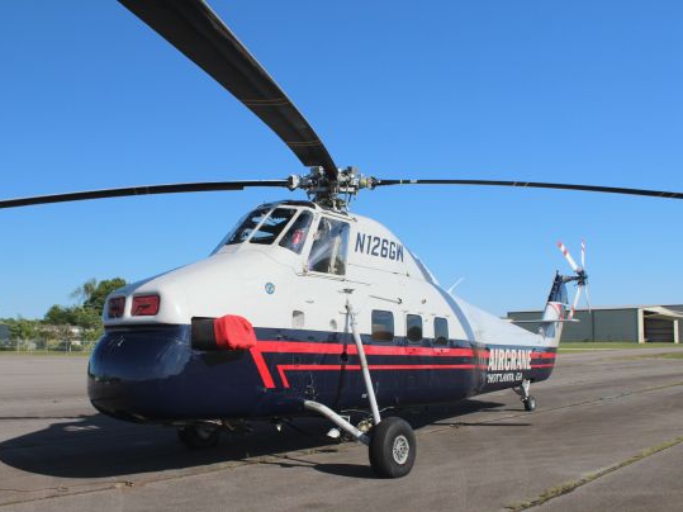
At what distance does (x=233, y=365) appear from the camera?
7900 mm

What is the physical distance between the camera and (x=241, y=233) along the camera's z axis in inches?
375

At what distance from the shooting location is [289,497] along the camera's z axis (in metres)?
7.24

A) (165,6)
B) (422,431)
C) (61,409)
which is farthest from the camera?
(61,409)

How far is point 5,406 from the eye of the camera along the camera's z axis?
16.5m

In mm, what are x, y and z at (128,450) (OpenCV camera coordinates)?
(-3244, 2964, 10094)

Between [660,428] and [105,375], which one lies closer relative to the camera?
[105,375]

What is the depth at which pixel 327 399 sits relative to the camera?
917 cm

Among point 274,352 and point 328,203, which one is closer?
point 274,352

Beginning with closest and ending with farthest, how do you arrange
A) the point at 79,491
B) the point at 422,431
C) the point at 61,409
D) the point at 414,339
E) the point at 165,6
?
the point at 165,6 < the point at 79,491 < the point at 414,339 < the point at 422,431 < the point at 61,409

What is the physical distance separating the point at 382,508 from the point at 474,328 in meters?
6.60

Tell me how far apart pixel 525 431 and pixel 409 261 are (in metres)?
4.20

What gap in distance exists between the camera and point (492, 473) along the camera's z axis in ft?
28.6

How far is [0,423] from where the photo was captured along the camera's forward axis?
13.0 m

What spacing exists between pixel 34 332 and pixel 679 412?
75609mm

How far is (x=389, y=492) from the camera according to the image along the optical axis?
7.54 m

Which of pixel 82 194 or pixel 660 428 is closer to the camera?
pixel 82 194

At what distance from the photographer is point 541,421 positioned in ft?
47.5

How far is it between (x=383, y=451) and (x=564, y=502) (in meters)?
2.13

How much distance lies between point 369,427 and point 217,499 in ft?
9.62

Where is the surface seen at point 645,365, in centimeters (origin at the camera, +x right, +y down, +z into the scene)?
(1768, 637, 3865)

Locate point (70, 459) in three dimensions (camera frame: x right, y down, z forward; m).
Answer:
(-3.83, 2.87, 9.35)

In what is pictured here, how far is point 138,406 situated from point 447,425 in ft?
26.4
